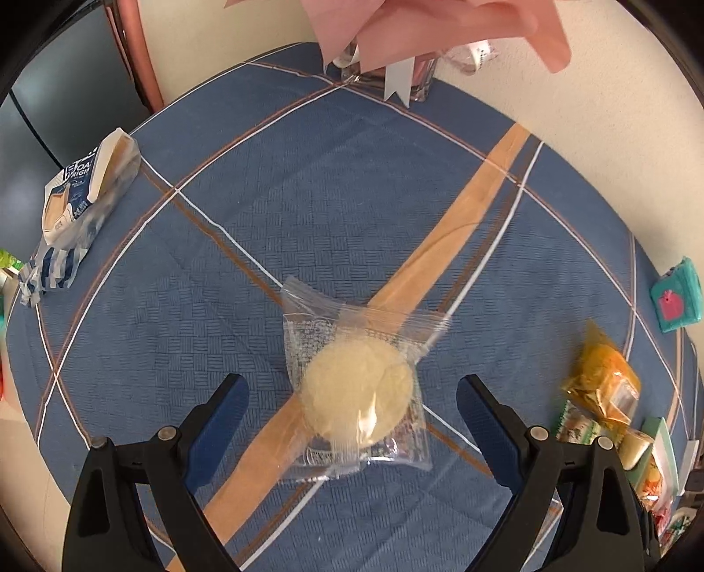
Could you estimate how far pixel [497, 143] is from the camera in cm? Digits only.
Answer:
23.0
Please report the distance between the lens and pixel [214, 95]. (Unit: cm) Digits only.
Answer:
24.0
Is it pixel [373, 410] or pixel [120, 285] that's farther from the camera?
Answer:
pixel [120, 285]
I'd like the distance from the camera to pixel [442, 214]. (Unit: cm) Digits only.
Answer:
18.9
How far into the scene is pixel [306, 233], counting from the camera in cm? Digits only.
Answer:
17.7
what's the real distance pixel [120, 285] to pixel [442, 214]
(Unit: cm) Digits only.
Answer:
25.9
